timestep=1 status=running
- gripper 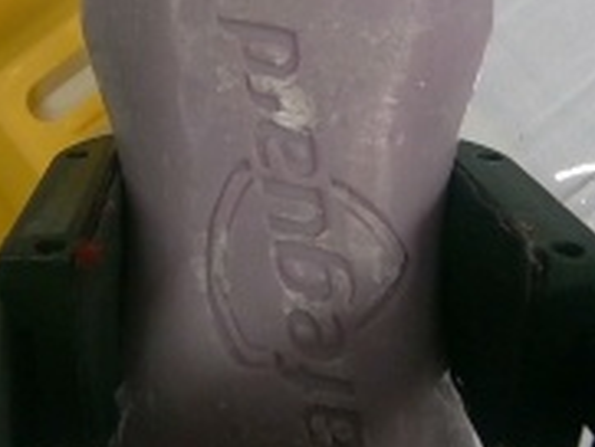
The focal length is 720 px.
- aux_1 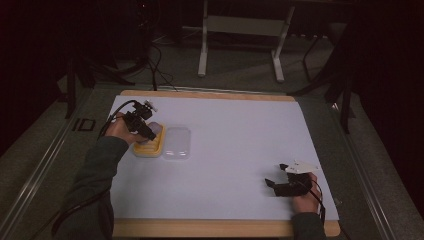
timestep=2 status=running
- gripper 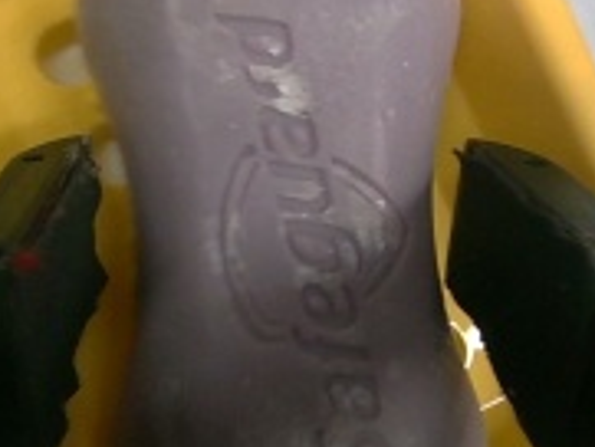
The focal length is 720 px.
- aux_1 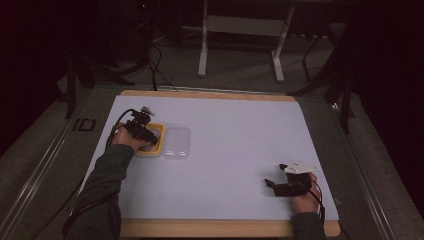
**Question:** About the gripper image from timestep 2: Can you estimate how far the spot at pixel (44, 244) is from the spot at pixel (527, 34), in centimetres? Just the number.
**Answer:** 6.6

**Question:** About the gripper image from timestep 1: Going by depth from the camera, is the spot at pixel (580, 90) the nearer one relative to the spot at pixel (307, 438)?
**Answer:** no

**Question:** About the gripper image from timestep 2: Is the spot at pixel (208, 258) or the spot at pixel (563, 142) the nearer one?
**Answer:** spot at pixel (208, 258)

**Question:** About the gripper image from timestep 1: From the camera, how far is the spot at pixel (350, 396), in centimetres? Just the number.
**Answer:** 7.8

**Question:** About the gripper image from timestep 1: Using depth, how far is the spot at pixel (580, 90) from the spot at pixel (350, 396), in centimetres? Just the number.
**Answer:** 13.1

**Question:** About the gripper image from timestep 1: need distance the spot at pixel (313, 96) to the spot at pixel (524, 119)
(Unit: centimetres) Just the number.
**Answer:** 11.7

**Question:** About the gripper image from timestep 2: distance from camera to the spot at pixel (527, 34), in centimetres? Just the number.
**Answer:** 9.5

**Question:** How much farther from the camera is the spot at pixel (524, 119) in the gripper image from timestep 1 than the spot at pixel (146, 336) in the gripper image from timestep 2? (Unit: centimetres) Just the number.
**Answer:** 10.1

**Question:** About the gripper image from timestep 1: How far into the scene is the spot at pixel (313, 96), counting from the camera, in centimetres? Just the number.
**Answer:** 7.7

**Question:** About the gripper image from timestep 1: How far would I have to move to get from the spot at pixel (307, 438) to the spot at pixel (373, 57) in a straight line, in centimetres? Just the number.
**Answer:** 4.1

